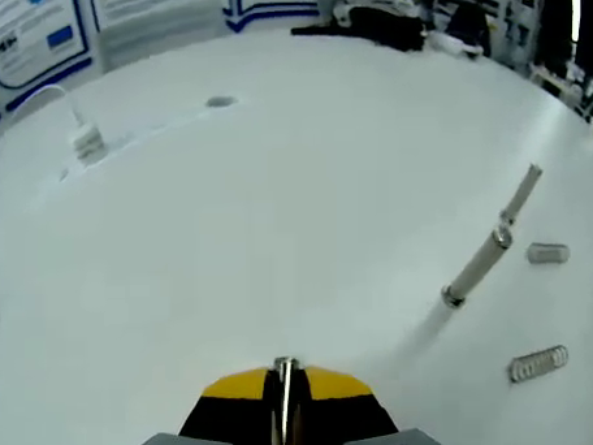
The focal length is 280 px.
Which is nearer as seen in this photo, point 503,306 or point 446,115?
point 503,306

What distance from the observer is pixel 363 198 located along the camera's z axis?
0.659 ft

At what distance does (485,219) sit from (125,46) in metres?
0.929

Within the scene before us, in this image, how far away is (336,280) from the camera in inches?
6.05

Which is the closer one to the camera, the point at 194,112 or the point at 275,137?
the point at 275,137

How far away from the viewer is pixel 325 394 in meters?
0.079

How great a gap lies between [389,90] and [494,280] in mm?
325

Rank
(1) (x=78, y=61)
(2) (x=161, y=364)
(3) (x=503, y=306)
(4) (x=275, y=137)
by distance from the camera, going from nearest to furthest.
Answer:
(2) (x=161, y=364) → (3) (x=503, y=306) → (4) (x=275, y=137) → (1) (x=78, y=61)

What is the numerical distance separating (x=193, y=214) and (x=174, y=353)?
0.327 ft

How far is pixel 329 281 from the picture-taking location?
15.3cm

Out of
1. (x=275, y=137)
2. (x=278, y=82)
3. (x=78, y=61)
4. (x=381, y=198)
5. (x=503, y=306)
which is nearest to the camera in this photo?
(x=503, y=306)

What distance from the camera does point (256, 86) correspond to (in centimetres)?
36.1

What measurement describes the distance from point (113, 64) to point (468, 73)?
102.9 cm

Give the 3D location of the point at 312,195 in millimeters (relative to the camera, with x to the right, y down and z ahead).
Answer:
(12, -20, 201)

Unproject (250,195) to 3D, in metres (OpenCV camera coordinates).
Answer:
(-0.034, -0.020, 0.200)

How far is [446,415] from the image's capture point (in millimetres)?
98

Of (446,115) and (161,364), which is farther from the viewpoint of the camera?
(446,115)

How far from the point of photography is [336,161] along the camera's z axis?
231 mm

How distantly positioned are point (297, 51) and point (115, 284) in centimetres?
58.4

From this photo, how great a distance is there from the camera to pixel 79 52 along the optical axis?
1086 mm

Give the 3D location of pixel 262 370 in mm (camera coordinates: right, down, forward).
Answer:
(-14, 61, 102)

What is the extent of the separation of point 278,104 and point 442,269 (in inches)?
10.17

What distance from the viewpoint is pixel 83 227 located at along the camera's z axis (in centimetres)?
17.7
